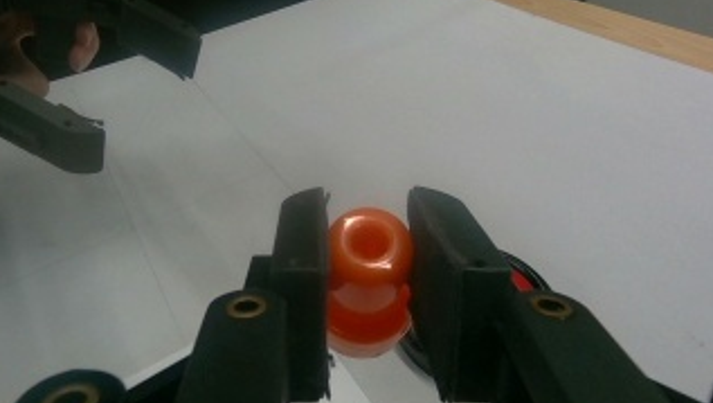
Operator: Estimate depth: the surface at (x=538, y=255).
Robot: The camera is 0.247 m from the surface at (x=538, y=255).
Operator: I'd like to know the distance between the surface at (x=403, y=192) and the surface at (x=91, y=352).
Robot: Just about 0.183 m.
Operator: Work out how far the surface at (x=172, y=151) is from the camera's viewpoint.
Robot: 0.340 m from the camera.
